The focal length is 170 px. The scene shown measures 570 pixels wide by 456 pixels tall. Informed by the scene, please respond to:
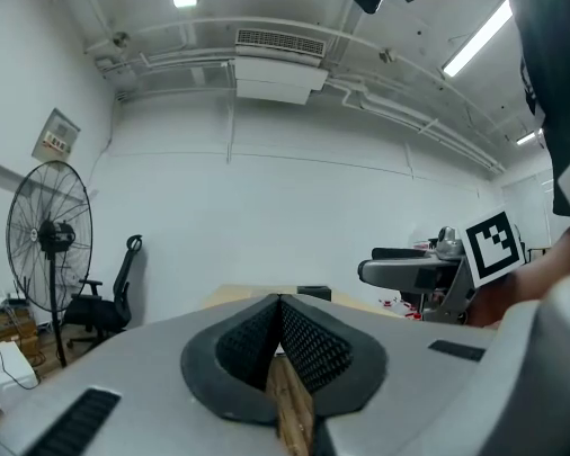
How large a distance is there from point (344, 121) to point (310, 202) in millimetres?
1350

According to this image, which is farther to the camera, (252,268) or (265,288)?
(252,268)

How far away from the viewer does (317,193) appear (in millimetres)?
1815

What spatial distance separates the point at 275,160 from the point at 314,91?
98.4 cm

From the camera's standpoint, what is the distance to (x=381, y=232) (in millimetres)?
1897

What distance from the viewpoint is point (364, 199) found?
1.910m

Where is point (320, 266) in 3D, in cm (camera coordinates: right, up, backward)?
(36.2, -39.5, -171.9)

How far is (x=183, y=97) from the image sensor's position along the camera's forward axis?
1.671 m

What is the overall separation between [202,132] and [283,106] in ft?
3.599

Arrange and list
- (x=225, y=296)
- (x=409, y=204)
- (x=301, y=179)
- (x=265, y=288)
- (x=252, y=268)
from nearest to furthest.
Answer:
(x=225, y=296), (x=265, y=288), (x=252, y=268), (x=301, y=179), (x=409, y=204)

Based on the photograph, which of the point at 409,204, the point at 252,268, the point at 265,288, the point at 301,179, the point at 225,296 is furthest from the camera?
the point at 409,204

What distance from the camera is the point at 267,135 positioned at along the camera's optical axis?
5.937ft

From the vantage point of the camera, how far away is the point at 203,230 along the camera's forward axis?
1.565m

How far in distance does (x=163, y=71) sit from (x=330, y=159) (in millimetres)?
2356

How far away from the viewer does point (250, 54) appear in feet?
3.776

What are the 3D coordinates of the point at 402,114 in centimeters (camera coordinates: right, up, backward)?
(156.9, 145.1, -169.1)

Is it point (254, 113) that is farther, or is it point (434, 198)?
point (434, 198)

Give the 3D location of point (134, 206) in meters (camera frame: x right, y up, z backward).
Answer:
(-1.613, 0.196, -1.447)

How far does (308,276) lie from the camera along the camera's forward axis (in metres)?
1.684

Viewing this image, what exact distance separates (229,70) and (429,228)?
3383 mm

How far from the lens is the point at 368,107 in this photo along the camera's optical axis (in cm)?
162.3

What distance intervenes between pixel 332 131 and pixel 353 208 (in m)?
1.061

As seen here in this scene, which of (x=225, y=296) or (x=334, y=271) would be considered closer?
(x=225, y=296)
